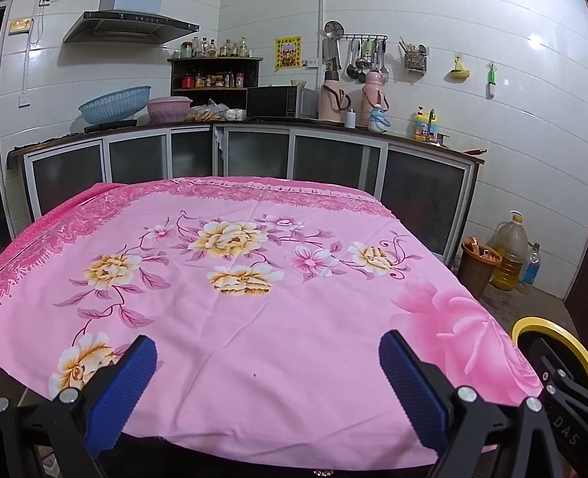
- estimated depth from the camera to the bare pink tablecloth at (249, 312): 299 millimeters.
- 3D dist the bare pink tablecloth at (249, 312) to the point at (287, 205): 416 millimeters.
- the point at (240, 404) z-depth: 190 millimeters.
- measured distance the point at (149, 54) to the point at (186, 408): 2578 millimeters.
